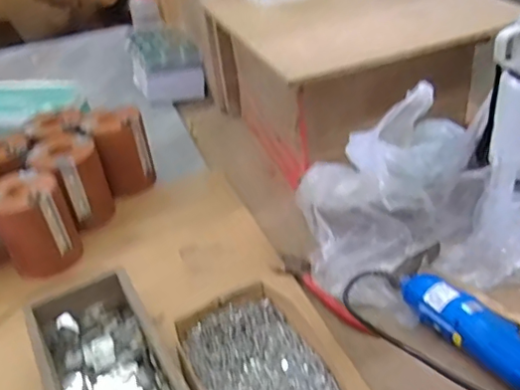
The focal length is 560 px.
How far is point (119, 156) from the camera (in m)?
0.726
